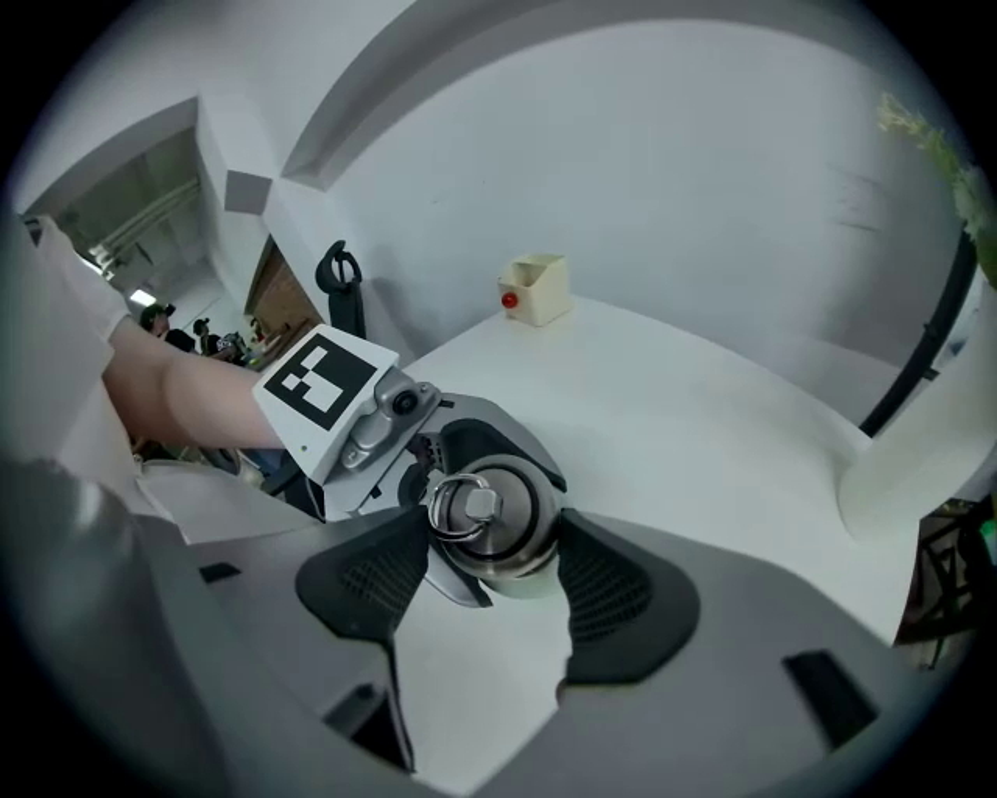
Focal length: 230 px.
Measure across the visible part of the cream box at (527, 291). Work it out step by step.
Actual span ≈ 13.2 cm
Edge pixels: (501, 294), (568, 287)
Span in the image = √((568 − 501)² + (294 − 287)²) = 67 px
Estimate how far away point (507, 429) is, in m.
0.17
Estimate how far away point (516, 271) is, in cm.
46.9
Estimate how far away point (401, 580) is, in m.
0.07
